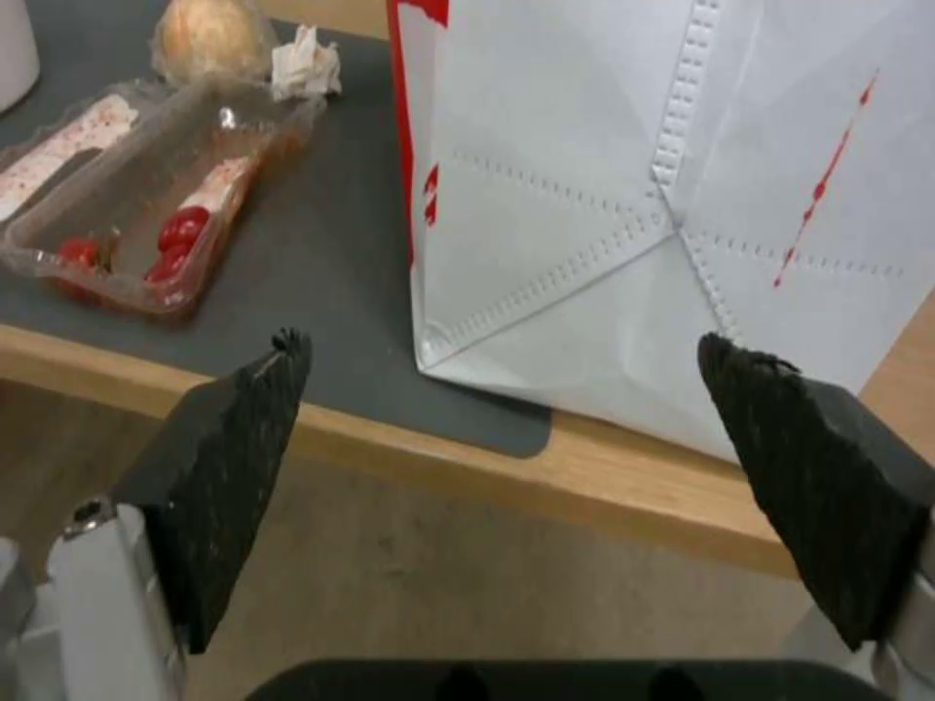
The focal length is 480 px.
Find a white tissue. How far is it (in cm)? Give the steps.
Pixel: (307, 66)
Edges: (272, 64), (338, 57)
Apparent size = √((338 - 272)² + (64 - 57)²) = 66 px
True size ≈ 5.9 cm
Distance from the camera = focal length × true size / apparent size = 480 × 5.9 / 66 = 42.9 cm
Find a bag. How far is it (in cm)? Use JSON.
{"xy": [641, 176], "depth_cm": 18.2}
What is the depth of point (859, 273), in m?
0.18
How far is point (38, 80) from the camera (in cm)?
40.5
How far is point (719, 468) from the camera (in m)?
0.25
